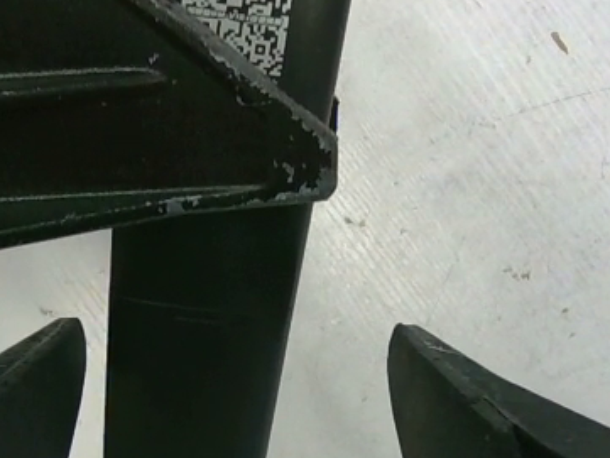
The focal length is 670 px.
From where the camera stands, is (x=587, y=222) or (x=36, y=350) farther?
(x=587, y=222)

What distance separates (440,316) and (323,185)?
20.6cm

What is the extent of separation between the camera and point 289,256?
142 millimetres

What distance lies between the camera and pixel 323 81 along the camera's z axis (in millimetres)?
130

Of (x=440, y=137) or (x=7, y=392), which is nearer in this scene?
(x=7, y=392)

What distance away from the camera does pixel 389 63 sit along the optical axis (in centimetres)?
32.9

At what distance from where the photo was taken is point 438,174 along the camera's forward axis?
0.322 meters

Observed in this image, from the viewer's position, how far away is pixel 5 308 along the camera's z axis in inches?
12.42

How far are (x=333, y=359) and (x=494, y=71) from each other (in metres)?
0.156

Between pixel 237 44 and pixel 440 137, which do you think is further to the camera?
pixel 440 137

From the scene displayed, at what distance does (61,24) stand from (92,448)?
0.255 meters

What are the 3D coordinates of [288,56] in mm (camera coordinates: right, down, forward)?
(-3, -32, 125)

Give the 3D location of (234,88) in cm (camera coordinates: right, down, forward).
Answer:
(-1.2, -2.3, 11.2)

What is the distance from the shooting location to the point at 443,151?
12.73 inches

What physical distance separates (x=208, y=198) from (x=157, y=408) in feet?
0.190

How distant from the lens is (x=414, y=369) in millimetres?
127

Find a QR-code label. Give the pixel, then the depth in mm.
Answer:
(242, 4), 120 mm

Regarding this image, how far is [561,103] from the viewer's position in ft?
1.070
